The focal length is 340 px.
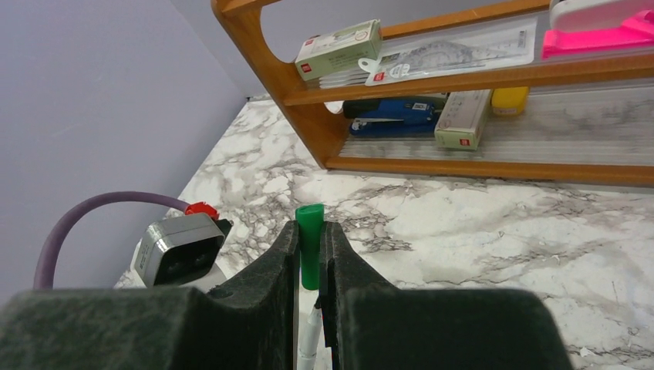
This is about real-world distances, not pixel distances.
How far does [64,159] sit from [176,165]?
0.215 m

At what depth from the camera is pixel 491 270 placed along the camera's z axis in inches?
14.31

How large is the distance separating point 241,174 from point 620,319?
0.606m

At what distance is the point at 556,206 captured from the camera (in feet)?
1.230

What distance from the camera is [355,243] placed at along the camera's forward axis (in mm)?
463

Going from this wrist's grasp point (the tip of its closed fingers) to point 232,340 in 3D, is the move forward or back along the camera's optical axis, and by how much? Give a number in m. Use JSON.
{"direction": "back", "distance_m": 0.109}

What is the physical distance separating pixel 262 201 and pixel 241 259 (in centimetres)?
11.4

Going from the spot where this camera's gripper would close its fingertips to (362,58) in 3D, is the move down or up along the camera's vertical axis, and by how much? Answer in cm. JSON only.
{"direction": "up", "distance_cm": 18.0}

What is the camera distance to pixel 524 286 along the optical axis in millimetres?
340

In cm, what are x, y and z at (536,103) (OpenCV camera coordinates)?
(29.4, -11.9, 47.0)

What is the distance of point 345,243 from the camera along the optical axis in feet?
0.365

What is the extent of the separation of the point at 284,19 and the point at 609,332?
676mm

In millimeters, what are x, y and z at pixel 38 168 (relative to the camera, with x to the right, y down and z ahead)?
(-501, -33, 568)

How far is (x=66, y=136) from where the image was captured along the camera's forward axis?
0.598 meters

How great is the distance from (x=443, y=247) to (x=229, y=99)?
69.7 cm

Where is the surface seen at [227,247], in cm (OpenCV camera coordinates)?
(-17.3, 10.3, 56.9)

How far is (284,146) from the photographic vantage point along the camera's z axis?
0.679 meters

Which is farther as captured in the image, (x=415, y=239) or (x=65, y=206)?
(x=65, y=206)

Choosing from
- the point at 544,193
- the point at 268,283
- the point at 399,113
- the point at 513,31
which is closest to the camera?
the point at 268,283

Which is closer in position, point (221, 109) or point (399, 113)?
point (399, 113)

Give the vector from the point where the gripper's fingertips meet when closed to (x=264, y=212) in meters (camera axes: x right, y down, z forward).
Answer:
(-0.107, 0.025, 0.433)

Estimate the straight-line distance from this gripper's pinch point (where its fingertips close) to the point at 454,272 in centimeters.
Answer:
28.6

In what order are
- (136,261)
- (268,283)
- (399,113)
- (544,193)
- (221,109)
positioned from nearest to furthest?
(268,283)
(136,261)
(544,193)
(399,113)
(221,109)

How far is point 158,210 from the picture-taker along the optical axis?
2.436 feet

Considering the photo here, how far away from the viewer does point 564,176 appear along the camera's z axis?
37.5cm

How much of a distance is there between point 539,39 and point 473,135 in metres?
0.136

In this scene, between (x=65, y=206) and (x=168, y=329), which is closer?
(x=168, y=329)
